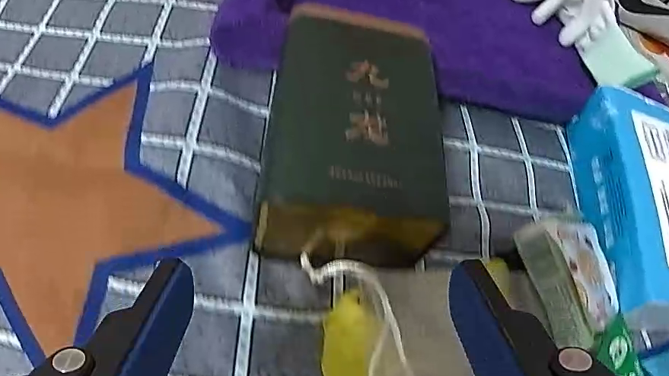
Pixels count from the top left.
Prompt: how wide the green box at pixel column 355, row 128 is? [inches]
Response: 3 inches

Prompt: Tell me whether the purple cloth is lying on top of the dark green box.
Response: No, the purple cloth is not on top of the dark green box.

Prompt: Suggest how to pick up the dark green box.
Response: Grip it gently by opposite sides.

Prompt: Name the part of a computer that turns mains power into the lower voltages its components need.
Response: The power supply unit.

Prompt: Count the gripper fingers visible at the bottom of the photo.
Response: There are two gripper fingers visible.

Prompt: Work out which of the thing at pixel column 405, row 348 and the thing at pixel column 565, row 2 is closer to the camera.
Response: the thing at pixel column 405, row 348

